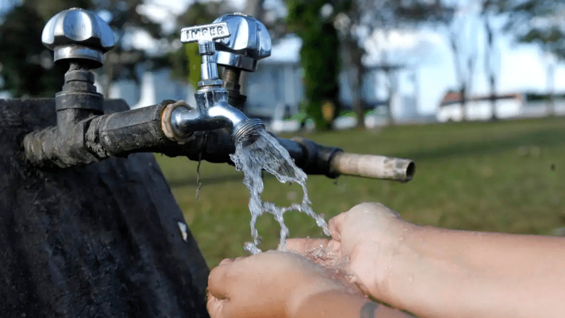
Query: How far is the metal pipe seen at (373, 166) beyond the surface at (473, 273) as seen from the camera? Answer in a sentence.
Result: The additional distance from the camera to the metal pipe seen at (373, 166), beyond the surface at (473, 273), is 21 centimetres.
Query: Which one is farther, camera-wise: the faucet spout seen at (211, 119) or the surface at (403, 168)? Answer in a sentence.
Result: For the faucet spout seen at (211, 119) versus the surface at (403, 168), the deeper object is the surface at (403, 168).
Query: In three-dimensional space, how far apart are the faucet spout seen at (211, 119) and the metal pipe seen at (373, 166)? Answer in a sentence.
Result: The faucet spout seen at (211, 119) and the metal pipe seen at (373, 166) are 21 centimetres apart.
